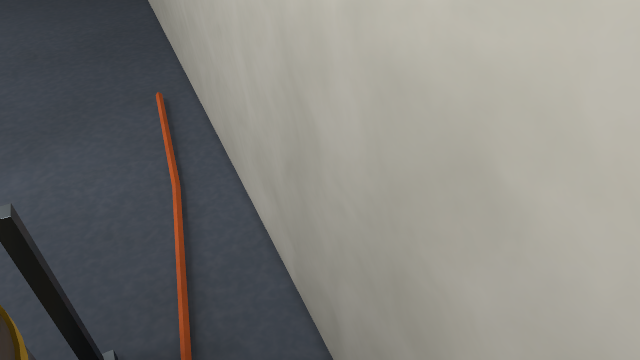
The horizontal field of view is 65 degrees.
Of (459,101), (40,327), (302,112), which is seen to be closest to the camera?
(459,101)

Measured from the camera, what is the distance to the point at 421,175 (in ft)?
3.01

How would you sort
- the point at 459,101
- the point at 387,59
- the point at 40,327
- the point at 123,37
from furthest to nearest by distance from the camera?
the point at 123,37
the point at 40,327
the point at 387,59
the point at 459,101

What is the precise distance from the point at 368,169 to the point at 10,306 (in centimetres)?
198.5

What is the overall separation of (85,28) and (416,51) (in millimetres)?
4442

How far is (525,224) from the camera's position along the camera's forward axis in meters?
0.69

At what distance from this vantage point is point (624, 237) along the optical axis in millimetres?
544

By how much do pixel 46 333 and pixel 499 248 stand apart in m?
2.10

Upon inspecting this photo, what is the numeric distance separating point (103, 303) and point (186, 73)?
203.1 cm

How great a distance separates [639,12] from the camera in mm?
456

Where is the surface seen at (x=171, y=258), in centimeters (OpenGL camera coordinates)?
(-72.8, -38.5, -246.4)

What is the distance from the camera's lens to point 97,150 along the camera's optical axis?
313.1cm

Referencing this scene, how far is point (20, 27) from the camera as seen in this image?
4.52m

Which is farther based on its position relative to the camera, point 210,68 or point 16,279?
point 210,68

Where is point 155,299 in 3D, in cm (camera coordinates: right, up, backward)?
(-74.8, -54.3, -228.6)

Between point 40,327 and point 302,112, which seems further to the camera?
point 40,327

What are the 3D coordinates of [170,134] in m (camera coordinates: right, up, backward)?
(-0.964, 0.293, -3.239)

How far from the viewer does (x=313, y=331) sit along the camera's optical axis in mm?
2144

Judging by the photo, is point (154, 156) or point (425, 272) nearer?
point (425, 272)

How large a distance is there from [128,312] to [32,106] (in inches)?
81.20

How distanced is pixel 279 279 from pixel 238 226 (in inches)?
16.40

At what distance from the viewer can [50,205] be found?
9.081 ft

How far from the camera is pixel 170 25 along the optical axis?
382.0 centimetres
